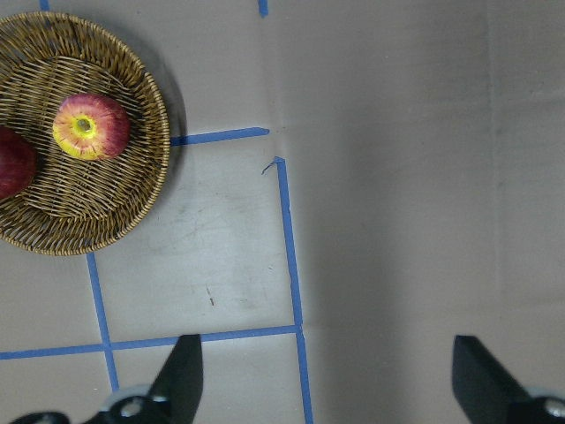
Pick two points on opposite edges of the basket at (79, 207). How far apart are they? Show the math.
True span ≈ 24.0 cm
Edge pixels: (84, 19), (84, 253)
Span in the image = 253 - 19 = 234 px
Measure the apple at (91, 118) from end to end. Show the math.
True span ≈ 6.3 cm
Edge pixels: (91, 94), (91, 159)
Span in the image = 159 - 94 = 65 px
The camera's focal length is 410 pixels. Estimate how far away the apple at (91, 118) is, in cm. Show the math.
Depth = focal length · true span / span in the image = 410 · 6.3 / 65 = 39.7 cm
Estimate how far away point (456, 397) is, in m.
0.143
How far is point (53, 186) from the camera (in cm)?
46.8
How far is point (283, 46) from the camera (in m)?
0.444
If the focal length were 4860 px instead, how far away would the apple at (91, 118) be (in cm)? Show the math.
Depth = focal length · true span / span in the image = 4860 · 6.3 / 65 = 471.0 cm
